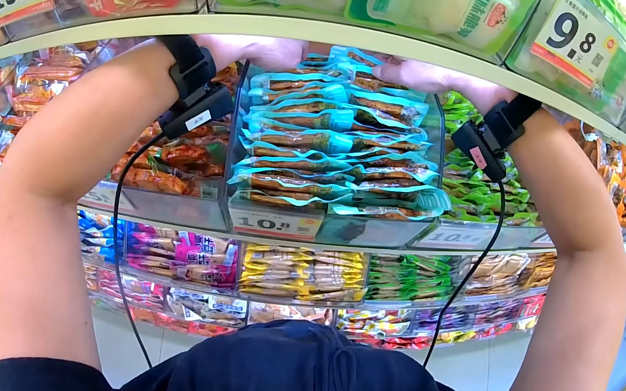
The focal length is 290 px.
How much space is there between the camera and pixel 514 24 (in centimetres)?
13.1

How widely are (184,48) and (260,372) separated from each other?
26.3cm

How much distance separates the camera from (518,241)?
13.75 inches

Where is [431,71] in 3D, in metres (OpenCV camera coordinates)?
(0.117, -0.117, 0.246)

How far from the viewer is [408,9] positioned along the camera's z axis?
0.460 feet

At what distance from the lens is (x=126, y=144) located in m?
0.18

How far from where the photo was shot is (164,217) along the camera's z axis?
314 millimetres

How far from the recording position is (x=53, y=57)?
283 mm

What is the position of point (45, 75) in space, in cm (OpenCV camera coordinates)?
(-38.3, -16.6, 25.6)

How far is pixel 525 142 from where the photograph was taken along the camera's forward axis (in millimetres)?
200

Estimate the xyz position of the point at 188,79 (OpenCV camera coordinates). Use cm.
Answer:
(-9.1, -8.5, 18.8)

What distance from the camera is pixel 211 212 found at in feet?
1.03

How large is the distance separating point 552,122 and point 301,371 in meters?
0.30

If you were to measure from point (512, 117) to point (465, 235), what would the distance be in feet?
0.52

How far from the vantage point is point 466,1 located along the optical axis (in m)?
0.12
